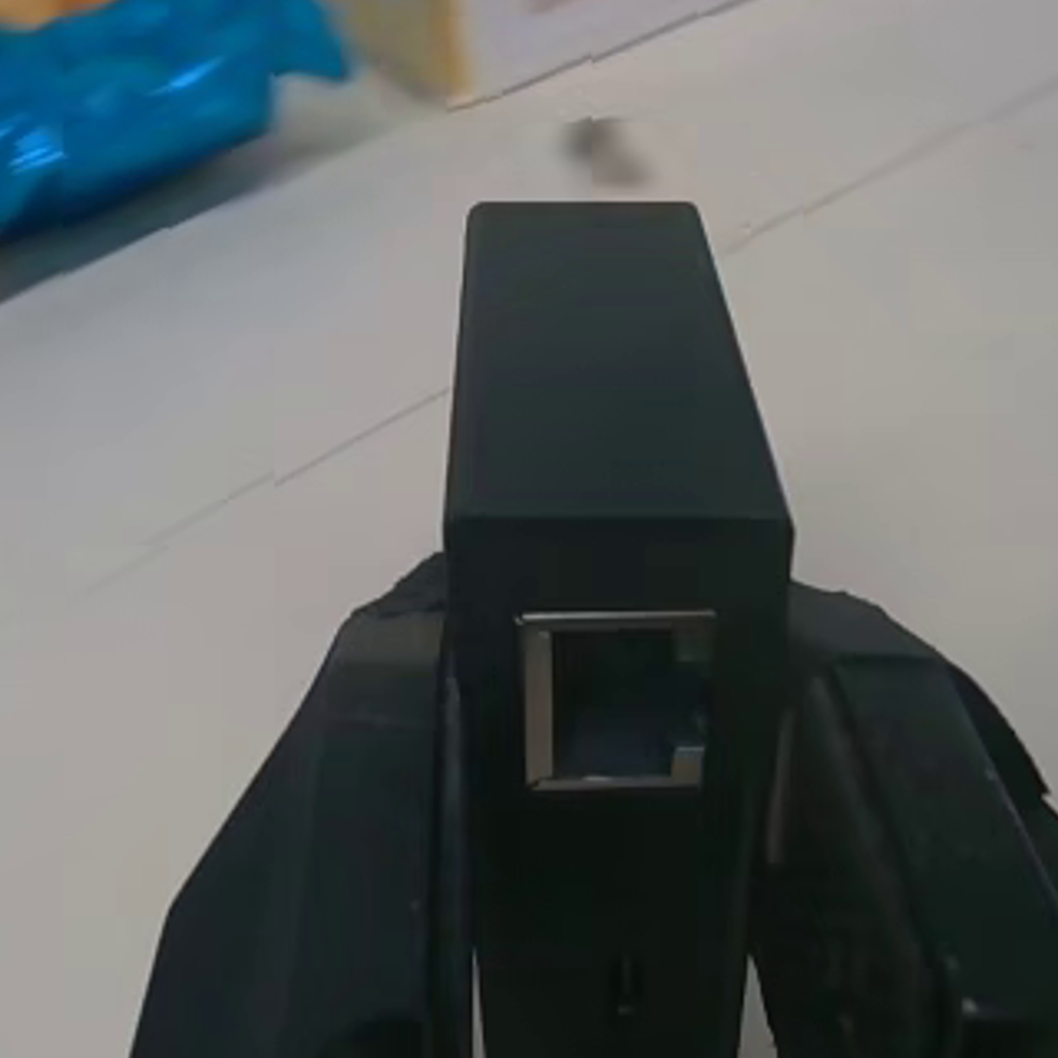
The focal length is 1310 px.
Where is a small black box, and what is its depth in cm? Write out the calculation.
Pixel: (613, 517)
Edge pixels: (454, 656), (785, 656)
Apparent size = 785 − 454 = 331 px
Actual size ≈ 1.9 cm
Depth = focal length × actual size ÷ apparent size = 1310 × 1.9 ÷ 331 = 7.5 cm
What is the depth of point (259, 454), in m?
0.215
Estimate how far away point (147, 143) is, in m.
0.263
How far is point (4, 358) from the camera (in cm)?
25.0
